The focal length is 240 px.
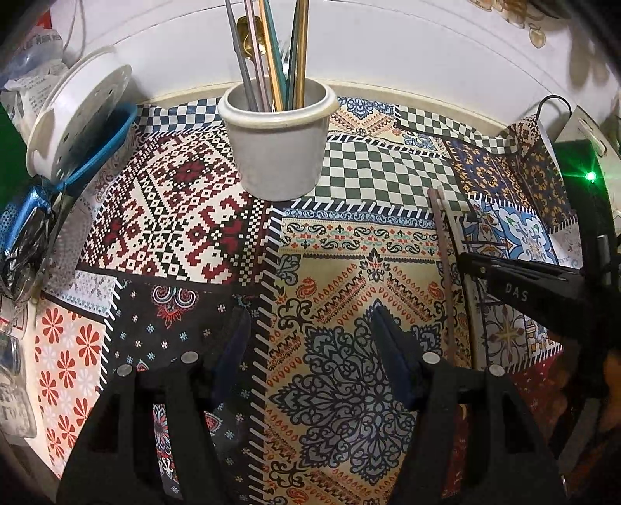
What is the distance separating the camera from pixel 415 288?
7.16 inches

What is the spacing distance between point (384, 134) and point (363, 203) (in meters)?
0.134

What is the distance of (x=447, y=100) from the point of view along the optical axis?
0.941 feet

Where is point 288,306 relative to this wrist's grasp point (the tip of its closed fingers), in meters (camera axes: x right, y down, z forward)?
(-0.016, 0.006, 0.040)

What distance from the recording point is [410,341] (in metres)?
0.083

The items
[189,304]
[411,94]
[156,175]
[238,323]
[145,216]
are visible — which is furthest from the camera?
[411,94]

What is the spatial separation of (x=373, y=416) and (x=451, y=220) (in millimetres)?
199

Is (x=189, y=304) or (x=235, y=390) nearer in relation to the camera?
(x=235, y=390)

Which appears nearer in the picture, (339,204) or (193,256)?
(193,256)

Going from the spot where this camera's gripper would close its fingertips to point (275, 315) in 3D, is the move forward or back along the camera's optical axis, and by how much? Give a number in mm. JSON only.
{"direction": "forward", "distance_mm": 36}

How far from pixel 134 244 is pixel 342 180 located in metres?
0.219

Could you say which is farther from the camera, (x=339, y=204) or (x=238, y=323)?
(x=339, y=204)

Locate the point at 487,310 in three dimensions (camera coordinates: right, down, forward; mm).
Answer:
(165, 56, 173)

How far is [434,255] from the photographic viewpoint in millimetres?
198

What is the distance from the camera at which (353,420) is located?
0.132m

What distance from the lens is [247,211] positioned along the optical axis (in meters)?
0.210

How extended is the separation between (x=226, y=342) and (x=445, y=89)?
0.425 m

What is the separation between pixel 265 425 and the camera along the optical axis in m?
0.127

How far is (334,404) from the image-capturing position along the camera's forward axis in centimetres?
13.8

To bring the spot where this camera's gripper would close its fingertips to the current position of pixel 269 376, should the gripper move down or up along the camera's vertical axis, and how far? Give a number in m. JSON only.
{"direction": "down", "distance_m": 0.051}

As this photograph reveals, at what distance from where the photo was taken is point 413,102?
0.290 metres

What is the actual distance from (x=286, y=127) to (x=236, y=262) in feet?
0.358

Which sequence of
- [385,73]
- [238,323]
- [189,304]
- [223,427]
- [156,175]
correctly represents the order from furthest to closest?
[385,73]
[156,175]
[189,304]
[223,427]
[238,323]

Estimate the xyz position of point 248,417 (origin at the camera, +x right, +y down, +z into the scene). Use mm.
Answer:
(-43, 114, 129)

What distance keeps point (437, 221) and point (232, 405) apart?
9.54 inches

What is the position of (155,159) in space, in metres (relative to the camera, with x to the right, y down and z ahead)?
(-0.200, -0.117, 0.244)

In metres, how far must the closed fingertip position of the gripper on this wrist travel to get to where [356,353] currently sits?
0.056
